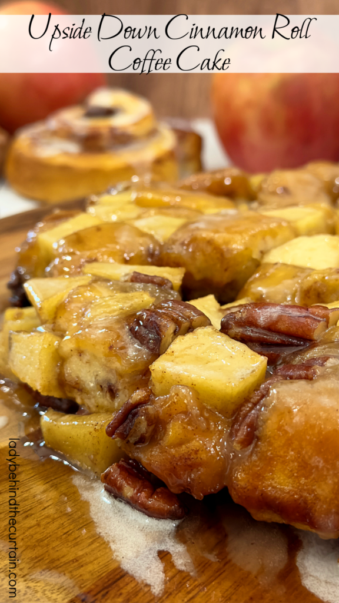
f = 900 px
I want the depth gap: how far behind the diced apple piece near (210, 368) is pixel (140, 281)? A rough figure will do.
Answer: 35 millimetres
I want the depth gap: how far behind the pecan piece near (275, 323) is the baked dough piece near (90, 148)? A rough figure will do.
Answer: 188 millimetres
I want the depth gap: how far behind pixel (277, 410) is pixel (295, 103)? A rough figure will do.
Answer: 203 millimetres
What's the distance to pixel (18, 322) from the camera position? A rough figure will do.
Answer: 226 millimetres
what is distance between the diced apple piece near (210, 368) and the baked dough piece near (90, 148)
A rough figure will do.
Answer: 216 millimetres
